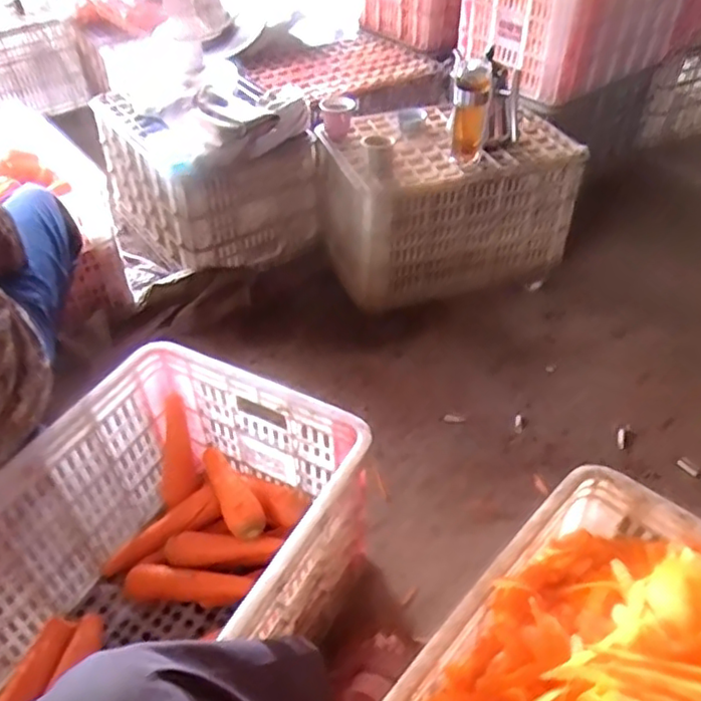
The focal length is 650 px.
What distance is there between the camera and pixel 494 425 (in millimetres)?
1158

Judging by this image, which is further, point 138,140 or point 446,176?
point 138,140

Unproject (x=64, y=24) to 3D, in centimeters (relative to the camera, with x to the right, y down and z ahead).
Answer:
(-91.9, -104.8, 209.9)

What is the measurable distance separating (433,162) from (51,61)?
1.467 m

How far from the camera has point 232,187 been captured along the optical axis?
1389 mm

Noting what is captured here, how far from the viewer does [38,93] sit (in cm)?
220.5

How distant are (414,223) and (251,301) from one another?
1.263ft

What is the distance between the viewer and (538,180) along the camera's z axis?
1368 millimetres

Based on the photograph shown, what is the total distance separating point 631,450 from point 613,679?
646mm

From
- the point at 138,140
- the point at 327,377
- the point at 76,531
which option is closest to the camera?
the point at 76,531

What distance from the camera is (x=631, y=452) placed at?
113.1cm

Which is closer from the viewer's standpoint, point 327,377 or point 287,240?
point 327,377

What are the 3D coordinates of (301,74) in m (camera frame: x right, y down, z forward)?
(-0.127, -0.719, 1.701)

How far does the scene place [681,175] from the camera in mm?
1896

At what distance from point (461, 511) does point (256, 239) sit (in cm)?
78.8

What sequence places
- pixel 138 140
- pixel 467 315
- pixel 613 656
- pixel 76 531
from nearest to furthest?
pixel 613 656 → pixel 76 531 → pixel 467 315 → pixel 138 140

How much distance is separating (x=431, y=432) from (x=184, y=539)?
46.9cm

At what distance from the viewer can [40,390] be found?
812 millimetres

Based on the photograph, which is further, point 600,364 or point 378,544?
point 600,364

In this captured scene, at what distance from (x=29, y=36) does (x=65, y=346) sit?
4.140ft

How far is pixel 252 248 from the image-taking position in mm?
1498

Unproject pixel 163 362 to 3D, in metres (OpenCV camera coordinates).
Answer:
(-0.266, 0.016, 0.920)

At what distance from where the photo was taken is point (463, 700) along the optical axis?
604 mm
